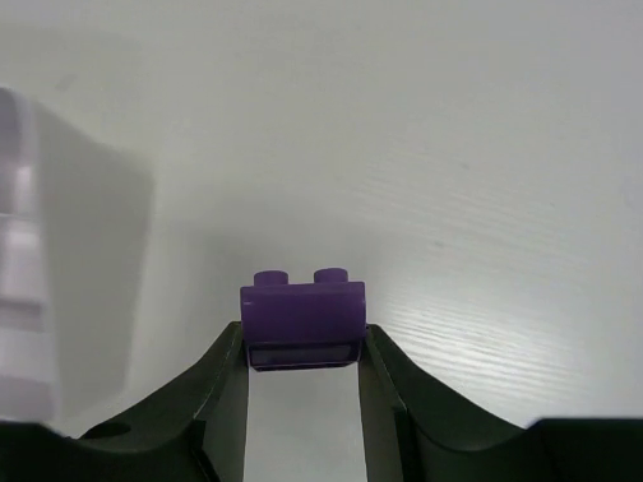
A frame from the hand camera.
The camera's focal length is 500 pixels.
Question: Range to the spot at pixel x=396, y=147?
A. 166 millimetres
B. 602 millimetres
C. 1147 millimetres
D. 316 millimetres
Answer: D

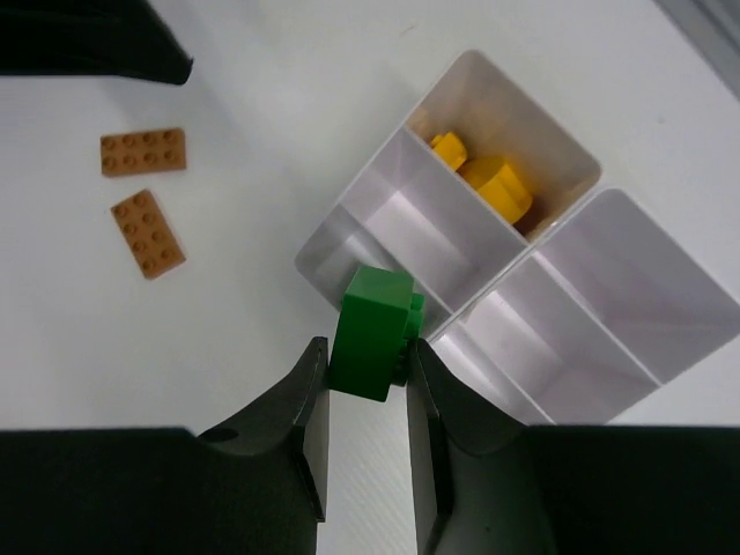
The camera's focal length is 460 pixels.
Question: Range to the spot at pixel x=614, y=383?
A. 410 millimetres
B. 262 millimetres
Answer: B

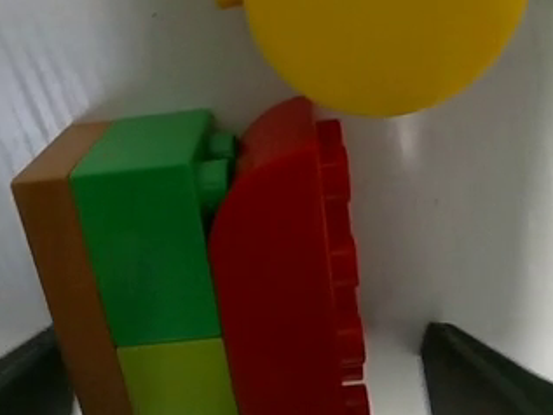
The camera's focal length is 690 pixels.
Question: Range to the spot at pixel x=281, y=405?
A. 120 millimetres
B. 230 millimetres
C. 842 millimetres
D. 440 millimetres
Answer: A

